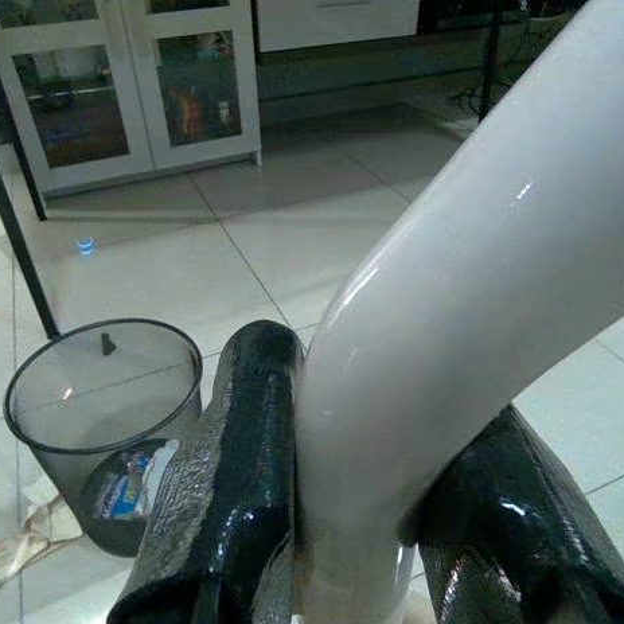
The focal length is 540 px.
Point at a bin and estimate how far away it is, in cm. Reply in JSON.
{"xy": [105, 405], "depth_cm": 82.3}
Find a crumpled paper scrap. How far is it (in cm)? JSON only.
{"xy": [24, 539], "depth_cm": 75.1}
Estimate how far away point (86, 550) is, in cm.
74.0
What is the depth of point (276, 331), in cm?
8.4
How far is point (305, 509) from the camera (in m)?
0.07
